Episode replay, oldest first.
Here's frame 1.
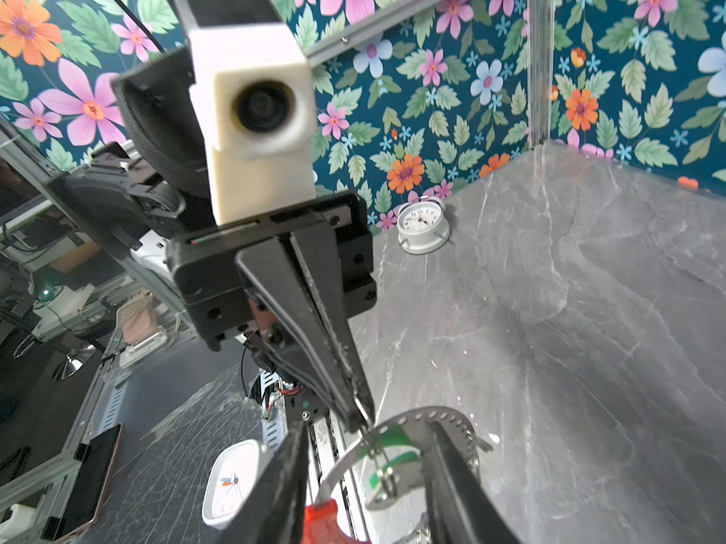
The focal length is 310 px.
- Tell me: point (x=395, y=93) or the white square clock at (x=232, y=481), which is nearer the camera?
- It's the white square clock at (x=232, y=481).
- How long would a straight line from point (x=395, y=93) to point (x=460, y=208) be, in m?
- Close to 0.288 meters.
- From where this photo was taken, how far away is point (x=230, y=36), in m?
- Its depth is about 0.092 meters.
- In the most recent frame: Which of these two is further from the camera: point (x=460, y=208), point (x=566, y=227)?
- Point (x=460, y=208) is further away.
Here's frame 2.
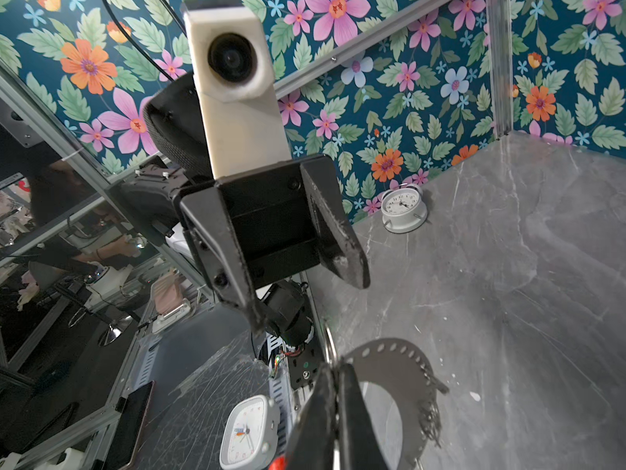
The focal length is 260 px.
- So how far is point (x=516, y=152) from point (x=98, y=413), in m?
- It comes to 1.210 meters.
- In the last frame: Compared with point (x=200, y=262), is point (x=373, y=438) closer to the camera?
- Yes
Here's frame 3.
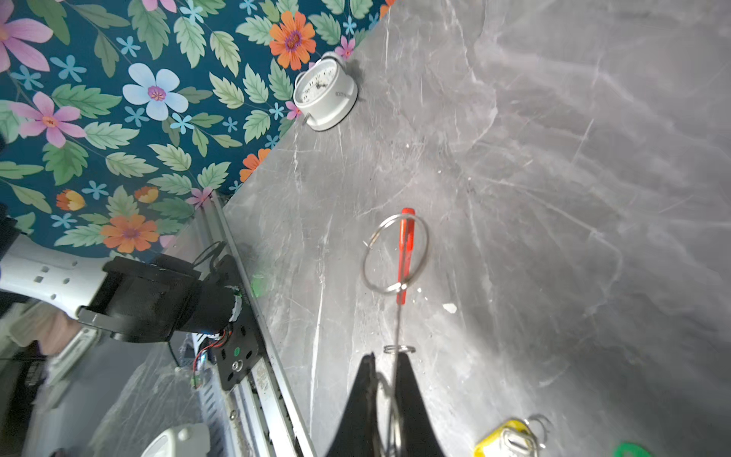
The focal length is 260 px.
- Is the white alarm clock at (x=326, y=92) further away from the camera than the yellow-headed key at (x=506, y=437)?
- Yes
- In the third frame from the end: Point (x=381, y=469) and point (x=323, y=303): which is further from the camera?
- Looks like point (x=323, y=303).
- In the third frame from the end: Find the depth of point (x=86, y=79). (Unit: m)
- About 0.504 meters.
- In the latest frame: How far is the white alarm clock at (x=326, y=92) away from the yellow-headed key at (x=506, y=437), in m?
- Straight line: 0.466 meters.
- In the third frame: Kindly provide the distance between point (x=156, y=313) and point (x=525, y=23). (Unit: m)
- Close to 0.567 meters.
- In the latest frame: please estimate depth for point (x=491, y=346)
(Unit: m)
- The camera is 0.220 meters from point (x=491, y=346).
